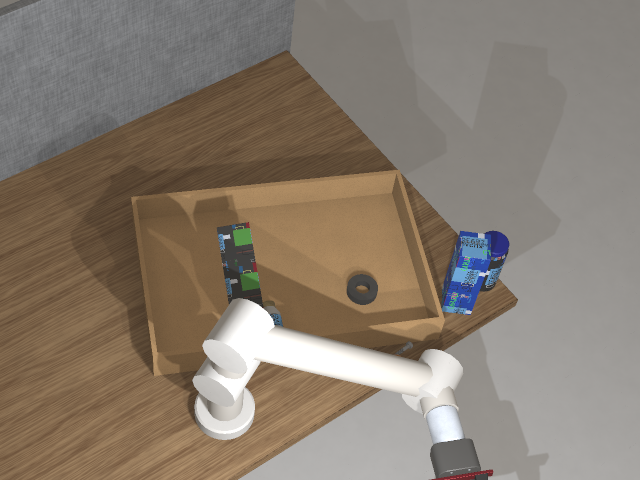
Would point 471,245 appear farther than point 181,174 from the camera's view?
No

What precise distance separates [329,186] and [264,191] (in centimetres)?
14.8

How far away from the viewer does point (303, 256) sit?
8.423 ft

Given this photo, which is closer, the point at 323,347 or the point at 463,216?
the point at 323,347

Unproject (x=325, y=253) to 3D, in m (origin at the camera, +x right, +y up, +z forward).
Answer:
(0.012, -0.030, 2.577)

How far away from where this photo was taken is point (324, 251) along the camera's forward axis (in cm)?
258.0

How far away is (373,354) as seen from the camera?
7.227ft

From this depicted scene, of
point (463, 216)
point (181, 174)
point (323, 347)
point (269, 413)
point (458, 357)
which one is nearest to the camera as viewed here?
point (323, 347)

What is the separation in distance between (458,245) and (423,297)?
0.617ft

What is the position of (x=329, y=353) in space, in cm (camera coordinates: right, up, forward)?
(1.7, -20.7, 213.7)

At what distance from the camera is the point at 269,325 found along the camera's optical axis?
81.38 inches

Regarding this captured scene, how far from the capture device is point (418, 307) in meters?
2.518

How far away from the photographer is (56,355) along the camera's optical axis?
2.375 m

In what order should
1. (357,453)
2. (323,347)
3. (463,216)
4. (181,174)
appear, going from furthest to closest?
(463,216) > (357,453) > (181,174) > (323,347)

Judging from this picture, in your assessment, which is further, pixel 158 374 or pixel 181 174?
pixel 181 174

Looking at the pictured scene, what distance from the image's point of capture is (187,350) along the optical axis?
2324 mm

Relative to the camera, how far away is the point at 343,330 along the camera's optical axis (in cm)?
238.3

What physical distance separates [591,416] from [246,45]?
132.7cm

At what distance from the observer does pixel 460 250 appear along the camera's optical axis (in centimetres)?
235.8

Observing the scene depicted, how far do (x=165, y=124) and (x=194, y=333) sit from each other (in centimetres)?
57.4

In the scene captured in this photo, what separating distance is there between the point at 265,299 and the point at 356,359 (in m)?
0.384

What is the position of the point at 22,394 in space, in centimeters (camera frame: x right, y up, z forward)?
(-58.8, -30.5, 231.8)

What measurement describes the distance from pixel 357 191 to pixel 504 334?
2.631ft
